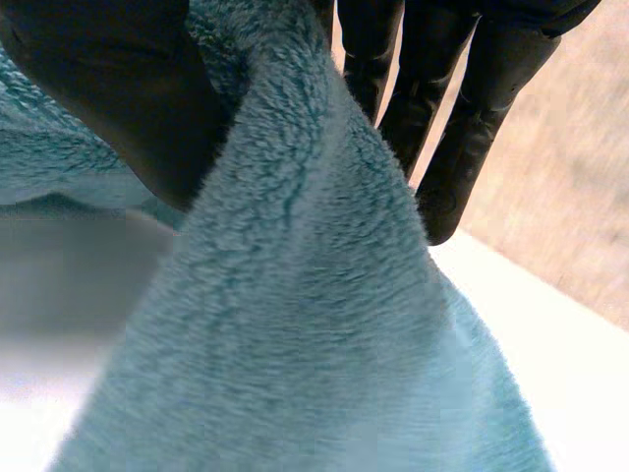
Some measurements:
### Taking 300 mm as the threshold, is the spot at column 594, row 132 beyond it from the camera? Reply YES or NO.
YES

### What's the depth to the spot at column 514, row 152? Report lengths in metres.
0.535 m

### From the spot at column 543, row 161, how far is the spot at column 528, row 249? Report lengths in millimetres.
125 mm

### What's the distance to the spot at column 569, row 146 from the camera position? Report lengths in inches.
19.8 in

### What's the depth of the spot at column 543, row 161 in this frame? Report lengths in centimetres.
52.1 cm

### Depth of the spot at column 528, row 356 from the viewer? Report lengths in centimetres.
37.1 cm

